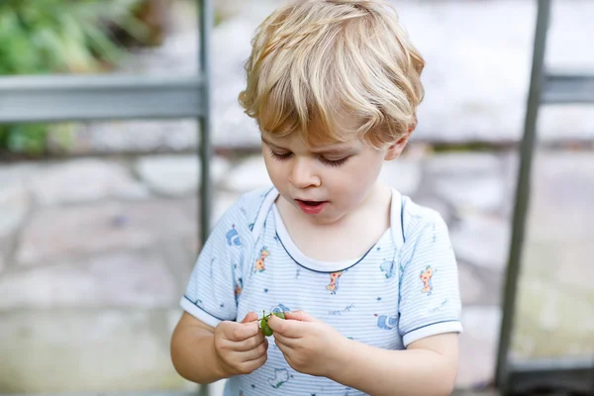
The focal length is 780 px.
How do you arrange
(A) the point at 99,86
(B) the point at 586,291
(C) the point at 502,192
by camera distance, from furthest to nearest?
1. (C) the point at 502,192
2. (B) the point at 586,291
3. (A) the point at 99,86

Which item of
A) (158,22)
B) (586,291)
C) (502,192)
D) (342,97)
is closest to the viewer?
(342,97)

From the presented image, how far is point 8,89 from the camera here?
209cm

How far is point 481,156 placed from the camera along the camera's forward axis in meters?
4.59

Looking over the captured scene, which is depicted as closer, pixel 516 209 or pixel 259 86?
pixel 259 86

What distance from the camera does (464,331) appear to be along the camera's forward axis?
10.1ft

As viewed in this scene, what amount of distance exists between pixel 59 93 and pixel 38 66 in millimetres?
2688

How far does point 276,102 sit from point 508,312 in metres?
1.63

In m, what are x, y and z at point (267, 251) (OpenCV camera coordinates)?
(-0.05, 0.10, 1.40)

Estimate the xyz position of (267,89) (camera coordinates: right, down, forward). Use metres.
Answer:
(-0.05, -0.17, 1.23)

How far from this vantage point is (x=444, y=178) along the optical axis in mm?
4277

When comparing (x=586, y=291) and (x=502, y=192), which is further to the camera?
(x=502, y=192)

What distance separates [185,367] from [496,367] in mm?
1542

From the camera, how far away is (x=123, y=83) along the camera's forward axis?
6.95 feet

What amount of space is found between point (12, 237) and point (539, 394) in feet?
7.95

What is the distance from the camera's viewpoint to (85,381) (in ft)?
9.16

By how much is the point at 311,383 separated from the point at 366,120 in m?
0.49

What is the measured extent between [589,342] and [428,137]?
1.93m

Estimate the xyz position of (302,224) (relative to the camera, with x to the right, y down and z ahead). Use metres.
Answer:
(0.01, 0.05, 1.41)

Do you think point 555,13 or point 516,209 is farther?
point 555,13

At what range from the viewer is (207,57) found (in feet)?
6.98

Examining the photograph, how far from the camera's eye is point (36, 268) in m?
3.46

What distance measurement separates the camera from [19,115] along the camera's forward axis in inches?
83.6
